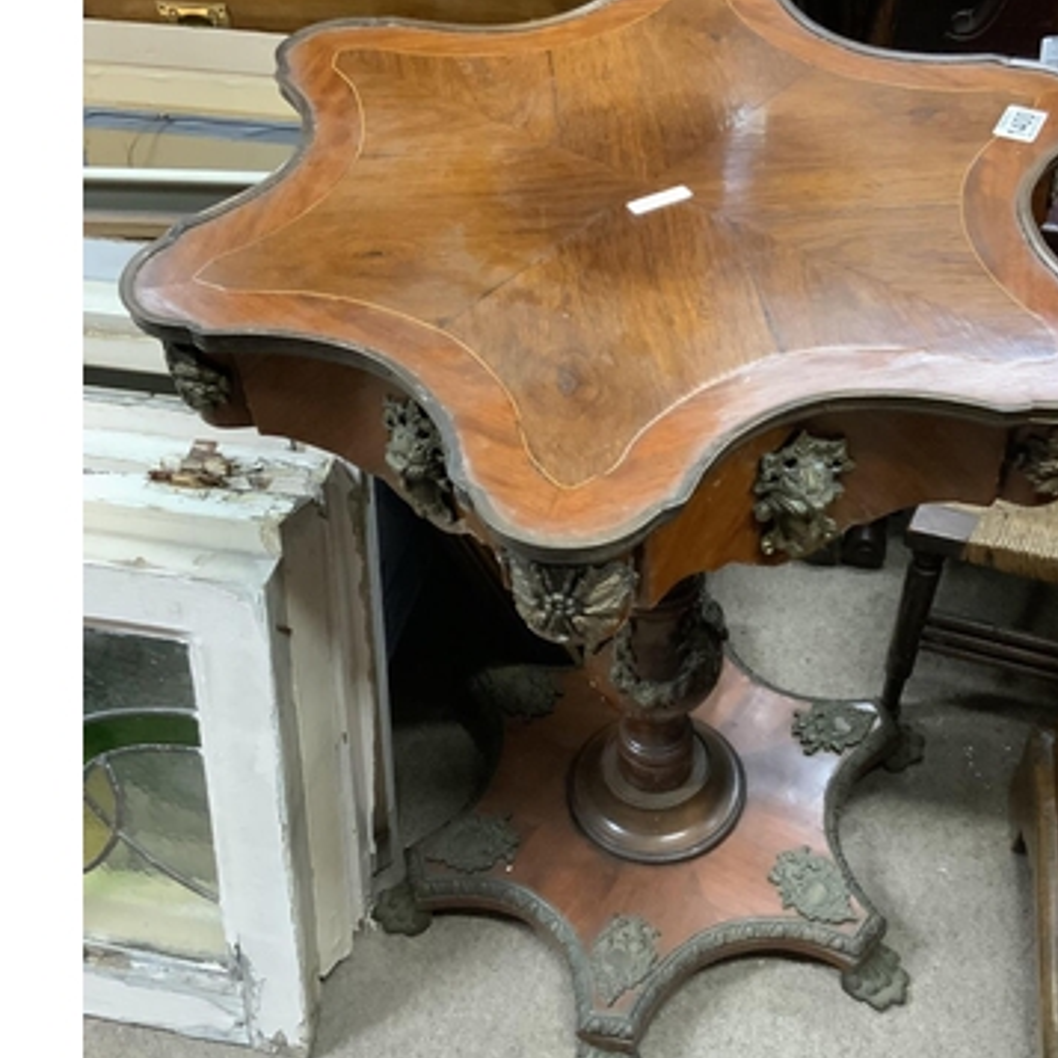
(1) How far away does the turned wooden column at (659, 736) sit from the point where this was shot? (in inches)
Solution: 62.0 inches
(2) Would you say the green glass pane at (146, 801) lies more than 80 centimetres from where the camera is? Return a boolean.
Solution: True
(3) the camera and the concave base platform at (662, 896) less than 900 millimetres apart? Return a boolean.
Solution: False
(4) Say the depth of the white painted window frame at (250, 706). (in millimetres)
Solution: 1371 millimetres
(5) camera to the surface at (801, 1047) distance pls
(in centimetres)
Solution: 151.4 centimetres
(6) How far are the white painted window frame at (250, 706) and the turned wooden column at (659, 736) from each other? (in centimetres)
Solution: 36.1 centimetres
